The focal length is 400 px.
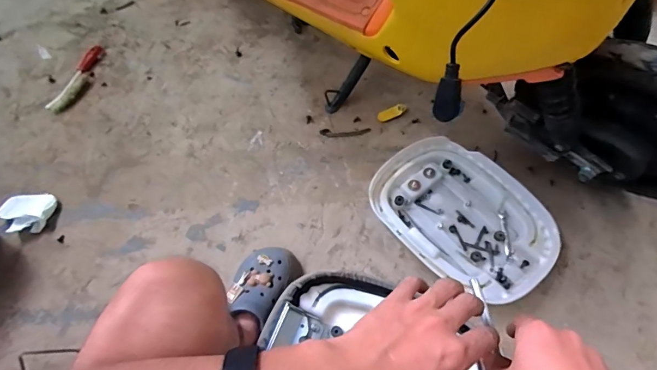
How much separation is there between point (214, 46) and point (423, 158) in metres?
0.658

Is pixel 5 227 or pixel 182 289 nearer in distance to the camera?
pixel 182 289

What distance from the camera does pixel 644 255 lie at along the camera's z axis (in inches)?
29.63

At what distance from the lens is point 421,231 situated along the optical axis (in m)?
0.793

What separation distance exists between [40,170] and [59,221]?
139mm

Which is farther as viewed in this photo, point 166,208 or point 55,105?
point 55,105

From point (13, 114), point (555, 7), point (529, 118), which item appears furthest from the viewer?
point (13, 114)

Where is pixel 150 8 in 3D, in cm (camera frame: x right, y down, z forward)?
(-52.4, -51.8, 116.5)

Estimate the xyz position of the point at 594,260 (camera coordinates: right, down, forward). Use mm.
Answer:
(503, 143, 749)

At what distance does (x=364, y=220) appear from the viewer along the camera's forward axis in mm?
826

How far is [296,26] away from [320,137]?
0.389 metres

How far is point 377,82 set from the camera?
1.007 meters

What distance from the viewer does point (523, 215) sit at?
0.780 m

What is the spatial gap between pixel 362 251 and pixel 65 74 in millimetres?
878

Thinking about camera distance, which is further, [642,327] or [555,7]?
[642,327]

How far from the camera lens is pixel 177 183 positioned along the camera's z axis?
2.831 ft

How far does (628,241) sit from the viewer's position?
76.8cm

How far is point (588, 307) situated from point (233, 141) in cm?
79.2

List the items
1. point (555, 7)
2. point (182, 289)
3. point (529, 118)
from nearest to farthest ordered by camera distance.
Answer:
point (182, 289), point (555, 7), point (529, 118)

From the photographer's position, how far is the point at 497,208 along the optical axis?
80.7 cm

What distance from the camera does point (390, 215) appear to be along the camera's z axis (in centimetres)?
81.0

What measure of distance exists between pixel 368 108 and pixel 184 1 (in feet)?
2.208

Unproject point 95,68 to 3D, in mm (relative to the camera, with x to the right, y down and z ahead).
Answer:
(-602, -301, 1020)
